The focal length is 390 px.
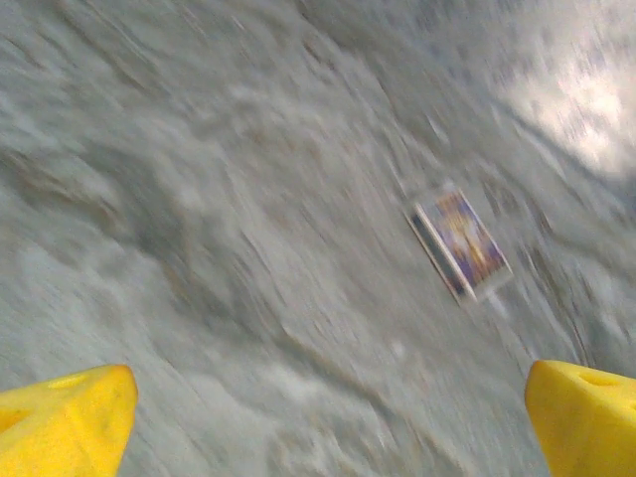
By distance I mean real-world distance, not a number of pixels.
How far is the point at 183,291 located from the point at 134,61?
18.0 centimetres

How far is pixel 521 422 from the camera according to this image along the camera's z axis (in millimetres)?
295

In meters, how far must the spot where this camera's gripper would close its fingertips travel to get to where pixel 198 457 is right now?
0.150

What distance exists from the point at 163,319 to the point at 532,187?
399mm

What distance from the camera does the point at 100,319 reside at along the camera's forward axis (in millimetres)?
209

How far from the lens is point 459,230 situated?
32.7cm

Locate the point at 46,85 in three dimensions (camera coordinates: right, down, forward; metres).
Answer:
(-0.179, -0.099, 0.250)

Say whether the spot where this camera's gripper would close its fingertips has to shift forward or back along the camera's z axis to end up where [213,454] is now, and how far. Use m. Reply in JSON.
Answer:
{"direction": "forward", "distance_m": 0.112}

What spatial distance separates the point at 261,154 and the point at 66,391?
0.788 ft

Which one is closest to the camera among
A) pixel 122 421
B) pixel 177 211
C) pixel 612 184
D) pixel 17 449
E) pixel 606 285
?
pixel 17 449

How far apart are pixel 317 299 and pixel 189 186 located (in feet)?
0.380

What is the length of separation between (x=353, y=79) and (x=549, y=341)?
303mm

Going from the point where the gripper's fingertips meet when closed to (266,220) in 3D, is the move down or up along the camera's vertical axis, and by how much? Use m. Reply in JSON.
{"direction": "up", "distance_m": 0.048}

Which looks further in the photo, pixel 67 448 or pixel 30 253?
pixel 30 253

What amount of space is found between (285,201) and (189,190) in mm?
68

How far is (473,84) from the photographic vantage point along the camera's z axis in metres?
0.459

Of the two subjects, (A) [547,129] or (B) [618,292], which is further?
(A) [547,129]

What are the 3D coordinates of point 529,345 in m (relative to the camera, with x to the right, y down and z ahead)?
(0.177, 0.091, 0.331)

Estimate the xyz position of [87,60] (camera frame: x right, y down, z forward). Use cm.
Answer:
(-16.4, -12.5, 26.9)

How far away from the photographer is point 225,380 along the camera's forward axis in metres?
0.222

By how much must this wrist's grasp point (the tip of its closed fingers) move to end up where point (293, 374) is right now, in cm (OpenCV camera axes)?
(-1.9, 4.8, 14.7)

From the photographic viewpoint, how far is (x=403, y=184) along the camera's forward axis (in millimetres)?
348

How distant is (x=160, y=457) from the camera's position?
19.5 cm

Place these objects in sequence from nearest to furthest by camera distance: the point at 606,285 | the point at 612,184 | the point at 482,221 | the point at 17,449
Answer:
the point at 17,449, the point at 482,221, the point at 606,285, the point at 612,184

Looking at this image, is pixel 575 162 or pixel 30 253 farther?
pixel 575 162

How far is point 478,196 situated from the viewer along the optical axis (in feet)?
1.262

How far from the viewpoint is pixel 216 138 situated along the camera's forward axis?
287mm
